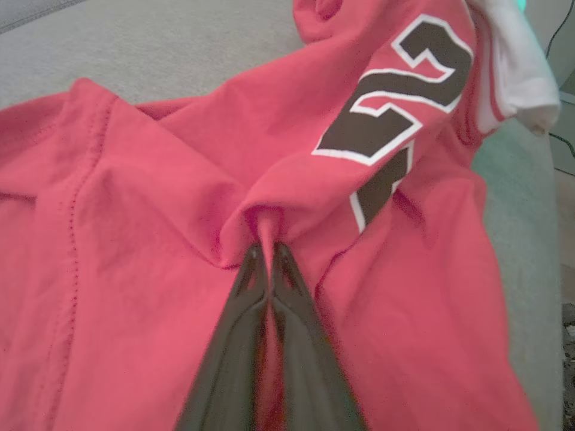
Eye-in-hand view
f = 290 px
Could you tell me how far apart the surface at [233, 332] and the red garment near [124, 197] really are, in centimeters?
Roughly 6.9 cm in a straight line.
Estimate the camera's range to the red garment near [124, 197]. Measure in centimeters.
10.3 cm, roughly.
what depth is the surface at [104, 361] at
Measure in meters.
Depth: 0.081 m.
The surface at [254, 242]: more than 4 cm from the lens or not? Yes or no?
yes
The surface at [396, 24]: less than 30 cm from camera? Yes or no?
yes
